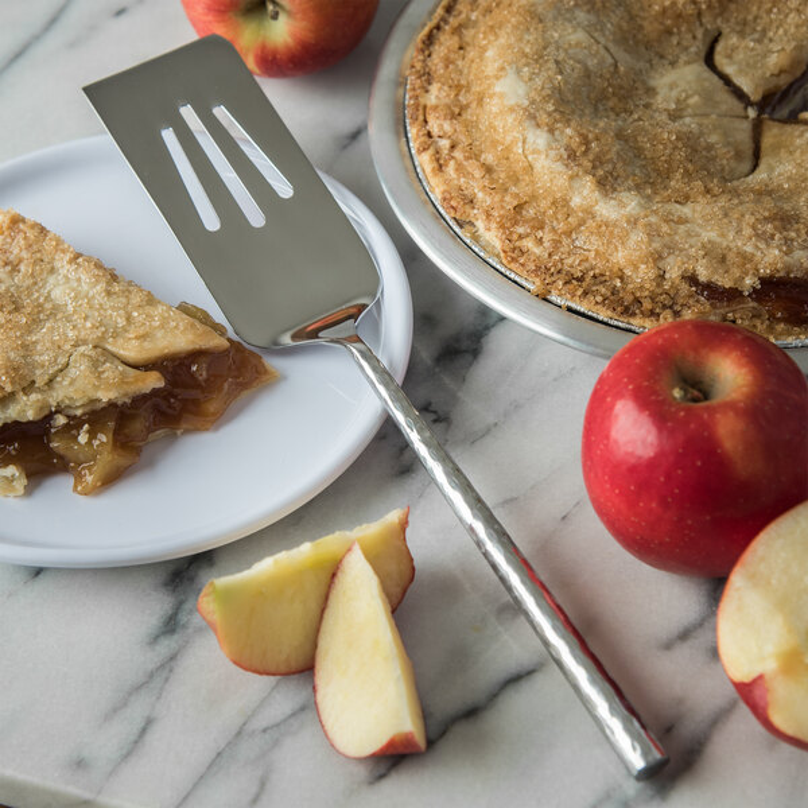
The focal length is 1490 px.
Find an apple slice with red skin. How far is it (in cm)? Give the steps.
Pixel: (296, 594)
Opposite edges: (218, 640), (404, 535)
Apparent size = √((404 − 218)² + (640 − 535)²) = 214 px
Real size ≈ 5.7 cm
Distance = focal length × real size ÷ apparent size = 1490 × 5.7 ÷ 214 = 39.7 cm
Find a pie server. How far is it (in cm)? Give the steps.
Pixel: (311, 290)
Opposite edges: (144, 63), (656, 769)
Apparent size = √((656 − 144)² + (769 − 63)²) = 872 px
Real size ≈ 28.8 cm
Distance = focal length × real size ÷ apparent size = 1490 × 28.8 ÷ 872 = 49.2 cm
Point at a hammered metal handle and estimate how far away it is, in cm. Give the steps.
Pixel: (519, 578)
Opposite edges: (353, 335), (656, 772)
Apparent size = √((656 − 353)² + (772 − 335)²) = 532 px
Real size ≈ 14.1 cm
Distance = focal length × real size ÷ apparent size = 1490 × 14.1 ÷ 532 = 39.5 cm
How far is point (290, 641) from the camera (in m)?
0.400
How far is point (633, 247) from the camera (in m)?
0.461
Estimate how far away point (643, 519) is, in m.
0.399
